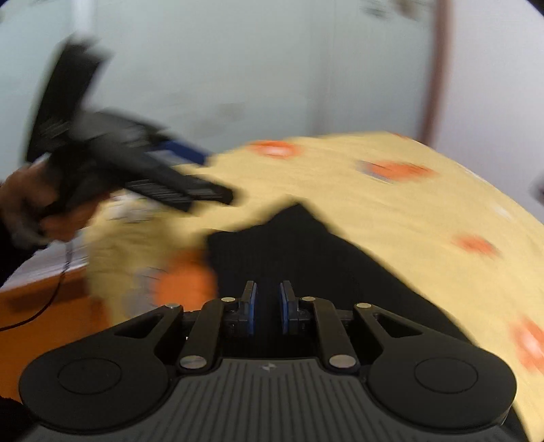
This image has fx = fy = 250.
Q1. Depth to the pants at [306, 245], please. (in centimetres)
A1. 28.7 cm

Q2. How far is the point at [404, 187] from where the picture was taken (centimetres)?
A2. 43.9 cm

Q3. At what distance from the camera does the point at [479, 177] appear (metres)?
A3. 0.552 m

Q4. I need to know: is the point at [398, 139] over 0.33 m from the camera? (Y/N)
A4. Y

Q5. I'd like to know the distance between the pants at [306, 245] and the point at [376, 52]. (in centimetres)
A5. 100.9 cm

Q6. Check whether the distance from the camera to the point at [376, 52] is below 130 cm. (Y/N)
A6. Y

